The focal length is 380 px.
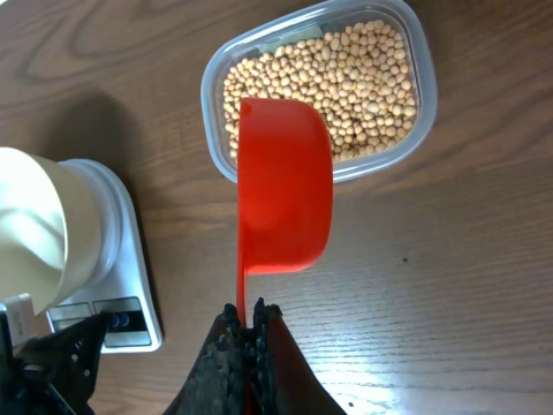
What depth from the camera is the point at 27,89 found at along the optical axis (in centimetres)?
44.4

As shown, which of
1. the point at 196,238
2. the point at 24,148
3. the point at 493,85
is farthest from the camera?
the point at 24,148

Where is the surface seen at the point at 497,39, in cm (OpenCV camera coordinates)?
(16.0, -12.3, 28.9)

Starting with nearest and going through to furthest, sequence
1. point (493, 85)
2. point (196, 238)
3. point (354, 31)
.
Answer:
1. point (354, 31)
2. point (493, 85)
3. point (196, 238)

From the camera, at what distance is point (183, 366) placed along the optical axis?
388 millimetres

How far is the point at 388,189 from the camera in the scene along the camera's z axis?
31.7 cm

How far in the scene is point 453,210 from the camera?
303 mm

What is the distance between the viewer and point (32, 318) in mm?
307

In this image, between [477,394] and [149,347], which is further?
[149,347]

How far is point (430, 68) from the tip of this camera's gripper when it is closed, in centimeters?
21.4

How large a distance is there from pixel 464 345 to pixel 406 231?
3.83 inches

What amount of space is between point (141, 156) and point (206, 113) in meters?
0.141

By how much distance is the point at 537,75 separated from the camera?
283 millimetres

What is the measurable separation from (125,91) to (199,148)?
116mm

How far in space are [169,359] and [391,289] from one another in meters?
0.241

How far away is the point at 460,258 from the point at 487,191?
0.178ft

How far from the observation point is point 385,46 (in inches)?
10.34

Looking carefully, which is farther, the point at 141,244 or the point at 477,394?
the point at 141,244

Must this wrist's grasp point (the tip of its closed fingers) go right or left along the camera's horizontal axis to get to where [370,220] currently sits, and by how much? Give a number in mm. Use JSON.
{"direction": "right", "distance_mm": 88}

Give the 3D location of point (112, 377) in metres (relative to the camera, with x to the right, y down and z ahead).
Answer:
(-0.192, 0.199, 0.419)

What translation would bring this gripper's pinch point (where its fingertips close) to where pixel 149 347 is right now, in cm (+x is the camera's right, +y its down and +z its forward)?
(-12.5, 11.4, 28.9)

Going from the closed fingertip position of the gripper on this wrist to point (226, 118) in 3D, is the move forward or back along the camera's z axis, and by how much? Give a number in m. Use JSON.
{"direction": "forward", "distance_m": 0.200}

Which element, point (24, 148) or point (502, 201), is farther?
point (24, 148)

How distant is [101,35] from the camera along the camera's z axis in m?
0.402

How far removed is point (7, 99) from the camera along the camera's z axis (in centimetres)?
45.7

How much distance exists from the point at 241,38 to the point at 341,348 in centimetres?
26.8

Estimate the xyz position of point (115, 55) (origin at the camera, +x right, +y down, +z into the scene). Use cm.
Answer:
(-17.9, -16.9, 39.7)
